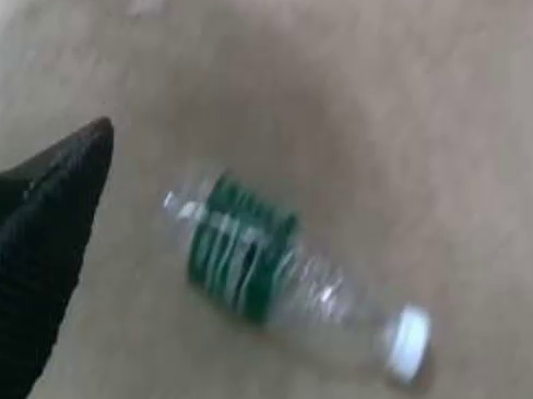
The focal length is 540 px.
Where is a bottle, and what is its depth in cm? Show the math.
Location: (285, 277)
Endpoints: (166, 196), (416, 377)
Span in pixels = sqrt((416 - 166)^2 + (377 - 196)^2) = 309 px
True span: about 20.5 cm
Depth = focal length * true span / span in pixels = 540 * 20.5 / 309 = 35.8 cm
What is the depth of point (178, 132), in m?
0.44
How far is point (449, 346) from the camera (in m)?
0.36
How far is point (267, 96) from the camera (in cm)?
46.4
